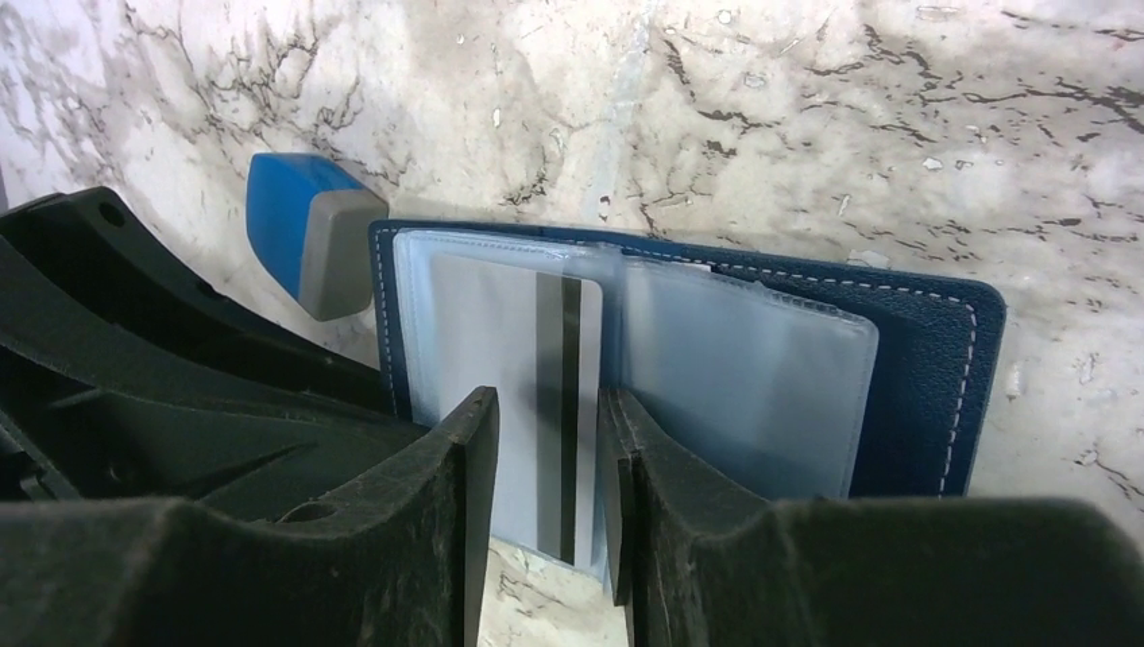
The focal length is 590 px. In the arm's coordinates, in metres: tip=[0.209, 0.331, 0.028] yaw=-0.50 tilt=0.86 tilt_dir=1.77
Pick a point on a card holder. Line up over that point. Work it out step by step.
Card holder: pixel (935, 316)
Where the gripper would land: (551, 398)
Offset right in the image ≈ 0.080 m
Offset up in the image ≈ 0.031 m
Image right, in the arm's axes = (cos(yaw), sin(yaw)) = (cos(-0.50), sin(-0.50)) = (0.878, -0.479)
Image up, in the arm's axes = (-sin(yaw), cos(yaw)) = (0.479, 0.878)
Move = offset right * image right + offset up * image up = 0.080 * (0.878, -0.479) + 0.031 * (0.479, 0.878) = (0.085, -0.011) m
Target = tip + move = (0.209, 0.331) + (0.085, -0.011) = (0.294, 0.320) m
Distance to move = sqrt(0.085^2 + (-0.011)^2) = 0.086 m
Lined up to begin with (within 0.02 m)? 0.086 >= 0.02, so no
